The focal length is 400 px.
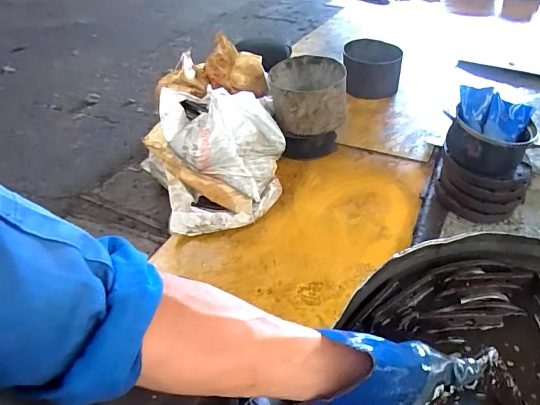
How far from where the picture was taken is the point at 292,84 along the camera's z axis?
4.993ft

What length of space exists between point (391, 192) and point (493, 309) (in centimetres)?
77.3

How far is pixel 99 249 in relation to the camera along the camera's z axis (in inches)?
13.59

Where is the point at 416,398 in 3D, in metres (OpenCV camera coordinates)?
(0.157, 0.207, 0.412)

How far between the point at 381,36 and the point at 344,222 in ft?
5.123

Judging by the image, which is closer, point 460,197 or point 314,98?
point 460,197

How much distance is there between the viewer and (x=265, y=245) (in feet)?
3.989

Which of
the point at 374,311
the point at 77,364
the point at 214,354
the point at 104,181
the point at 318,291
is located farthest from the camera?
the point at 104,181

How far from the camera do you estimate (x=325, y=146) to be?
156.5cm

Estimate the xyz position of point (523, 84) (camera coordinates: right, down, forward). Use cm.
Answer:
(121.3, -56.4, 174.6)

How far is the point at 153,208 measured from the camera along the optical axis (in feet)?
4.478

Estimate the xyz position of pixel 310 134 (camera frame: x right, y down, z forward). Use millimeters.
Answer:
(154, -246, 1421)

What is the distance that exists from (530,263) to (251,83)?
114.5 centimetres

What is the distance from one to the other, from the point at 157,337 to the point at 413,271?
0.444 metres

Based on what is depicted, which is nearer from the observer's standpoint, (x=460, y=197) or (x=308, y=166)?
(x=460, y=197)

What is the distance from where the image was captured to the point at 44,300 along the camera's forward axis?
0.954ft

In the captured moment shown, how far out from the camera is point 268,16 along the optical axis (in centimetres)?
255.0

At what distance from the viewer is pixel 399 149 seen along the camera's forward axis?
1.461 meters

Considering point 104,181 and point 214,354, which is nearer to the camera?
point 214,354

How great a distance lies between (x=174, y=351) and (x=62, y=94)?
1.835 metres

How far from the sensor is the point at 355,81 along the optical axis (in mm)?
1754

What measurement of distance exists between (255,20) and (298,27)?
10.63 inches

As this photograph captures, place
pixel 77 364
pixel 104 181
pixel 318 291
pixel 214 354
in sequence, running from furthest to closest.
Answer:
pixel 104 181 > pixel 318 291 > pixel 214 354 > pixel 77 364
